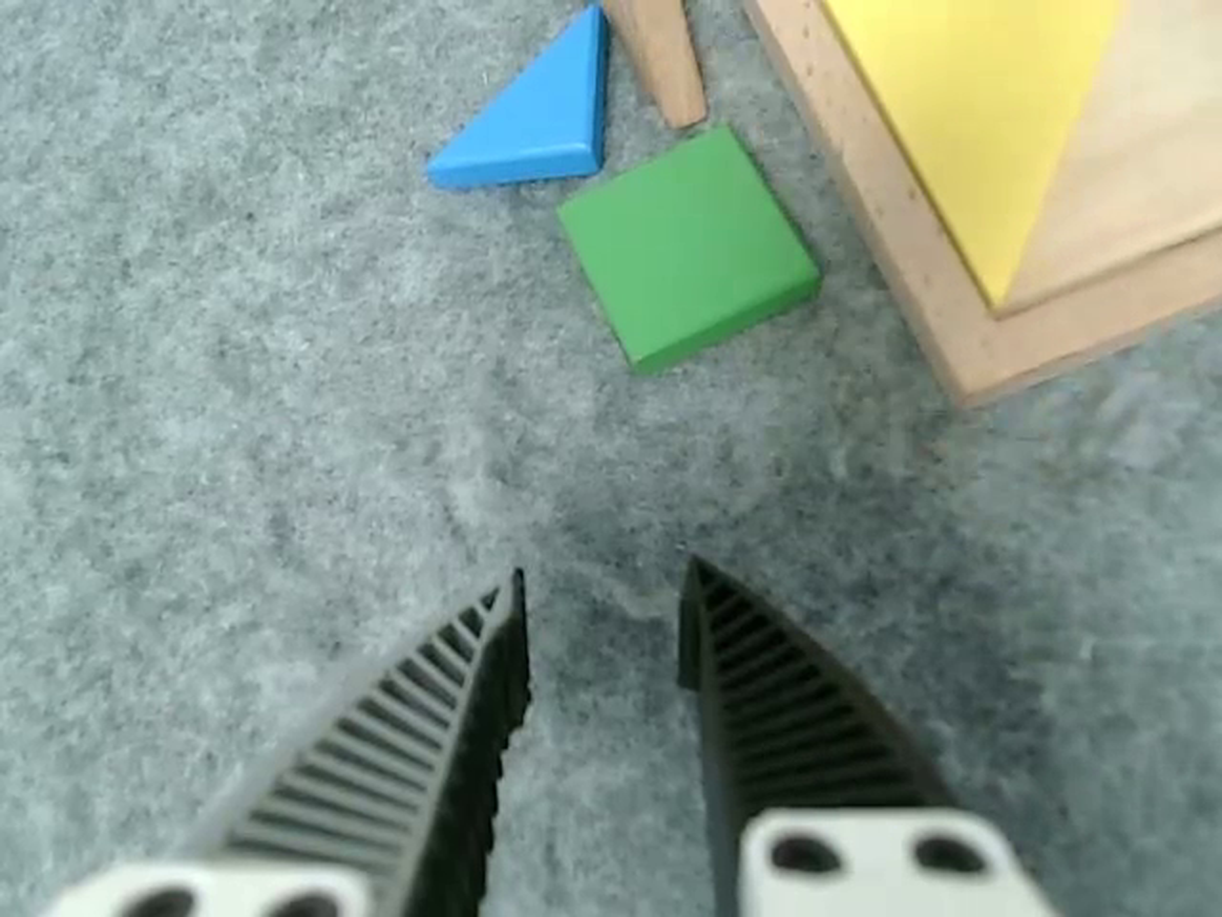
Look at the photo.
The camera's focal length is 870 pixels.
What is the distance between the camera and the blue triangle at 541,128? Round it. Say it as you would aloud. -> six inches
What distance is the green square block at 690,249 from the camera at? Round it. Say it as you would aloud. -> six inches
